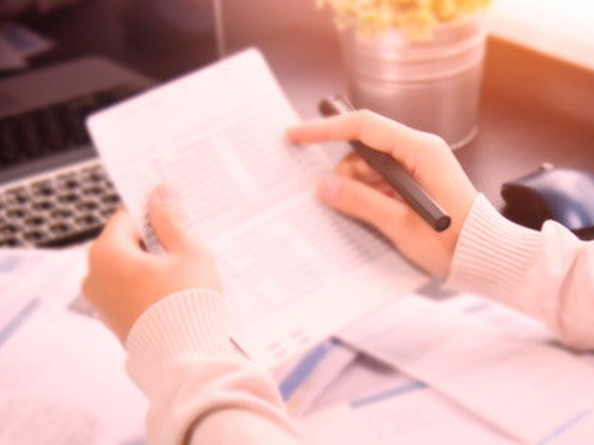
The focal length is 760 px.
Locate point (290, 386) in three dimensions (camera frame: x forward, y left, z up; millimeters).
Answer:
(661, 6, -143)

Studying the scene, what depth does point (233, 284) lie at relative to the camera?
2.08ft

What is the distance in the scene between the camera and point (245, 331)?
61cm

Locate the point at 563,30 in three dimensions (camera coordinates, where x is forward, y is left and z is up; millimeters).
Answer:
(828, -294, 212)

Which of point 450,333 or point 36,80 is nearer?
point 450,333

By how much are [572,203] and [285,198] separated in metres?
0.25

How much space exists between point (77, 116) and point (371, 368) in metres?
0.53

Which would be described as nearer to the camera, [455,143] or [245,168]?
[455,143]

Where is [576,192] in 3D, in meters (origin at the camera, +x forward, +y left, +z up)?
(0.61, -0.23, 0.02)

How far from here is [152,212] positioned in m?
0.63

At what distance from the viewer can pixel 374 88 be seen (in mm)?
704

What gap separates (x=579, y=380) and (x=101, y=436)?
1.32ft

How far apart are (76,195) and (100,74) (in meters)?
0.20

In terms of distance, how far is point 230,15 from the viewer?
1147 mm

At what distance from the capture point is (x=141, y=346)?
1.81 ft

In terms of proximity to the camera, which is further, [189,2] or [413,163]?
[189,2]

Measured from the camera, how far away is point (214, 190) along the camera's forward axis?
0.67 m

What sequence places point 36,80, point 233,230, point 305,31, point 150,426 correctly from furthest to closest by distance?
point 305,31 → point 36,80 → point 233,230 → point 150,426

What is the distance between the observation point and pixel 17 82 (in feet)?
3.04

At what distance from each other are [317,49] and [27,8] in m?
0.41

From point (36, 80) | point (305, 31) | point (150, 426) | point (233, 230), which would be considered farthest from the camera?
point (305, 31)

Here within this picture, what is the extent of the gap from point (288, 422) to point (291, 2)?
79 cm

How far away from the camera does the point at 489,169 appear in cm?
56
